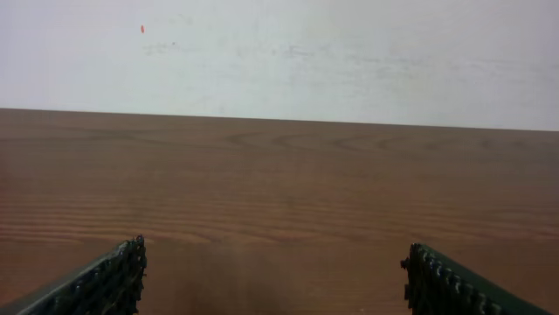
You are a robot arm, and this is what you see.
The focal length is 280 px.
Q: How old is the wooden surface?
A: Can't tell from the photo.
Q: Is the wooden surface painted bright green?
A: No, it's brown.
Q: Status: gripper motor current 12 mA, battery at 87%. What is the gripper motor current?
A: The gripper motor current is 12 mA.
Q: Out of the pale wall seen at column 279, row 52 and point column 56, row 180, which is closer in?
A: Point column 56, row 180
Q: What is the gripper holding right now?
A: Nothing, it's empty.
